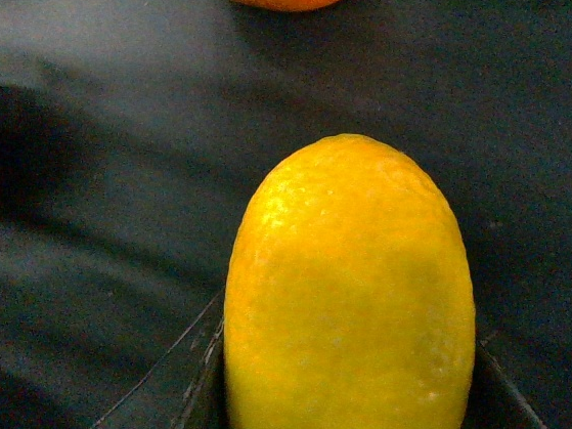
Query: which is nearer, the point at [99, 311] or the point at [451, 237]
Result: The point at [451, 237].
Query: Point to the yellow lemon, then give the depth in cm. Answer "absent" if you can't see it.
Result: [351, 295], 6.6 cm
